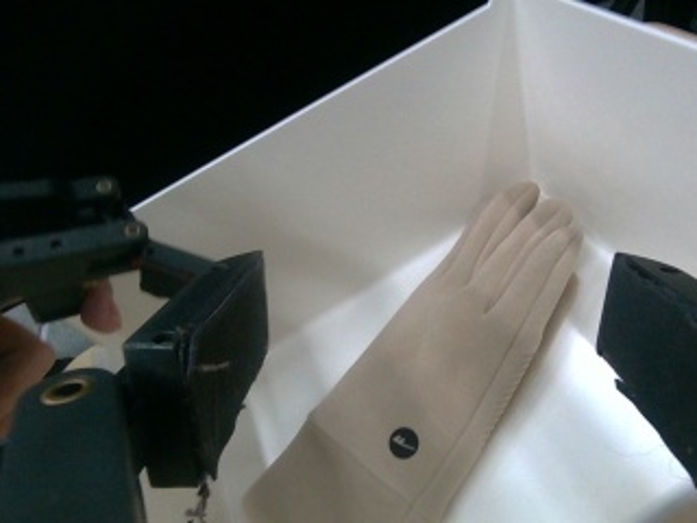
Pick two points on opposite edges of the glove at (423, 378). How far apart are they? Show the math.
Real span ≈ 7.8 cm
Edges: (376, 340), (492, 435)
Span in the image = √((492 - 376)² + (435 - 340)²) = 150 px
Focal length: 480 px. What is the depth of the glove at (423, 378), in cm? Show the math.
Distance from the camera = focal length · real span / span in the image = 480 · 7.8 / 150 = 25.0 cm
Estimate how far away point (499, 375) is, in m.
0.234
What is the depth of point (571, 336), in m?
0.254
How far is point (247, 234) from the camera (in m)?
0.263
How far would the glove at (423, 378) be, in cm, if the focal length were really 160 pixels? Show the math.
Distance from the camera = focal length · real span / span in the image = 160 · 7.8 / 150 = 8.3 cm
